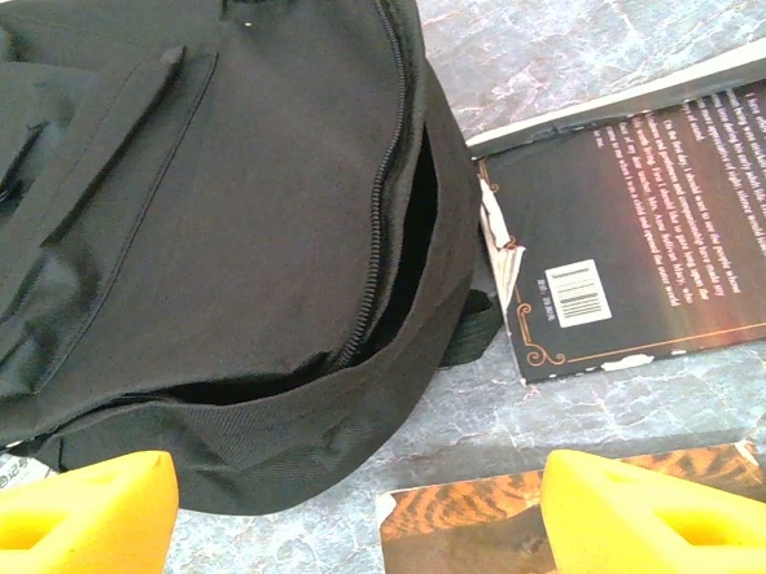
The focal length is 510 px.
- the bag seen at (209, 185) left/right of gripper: left
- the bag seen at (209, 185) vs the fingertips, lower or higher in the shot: higher
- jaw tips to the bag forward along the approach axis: 7.5 inches
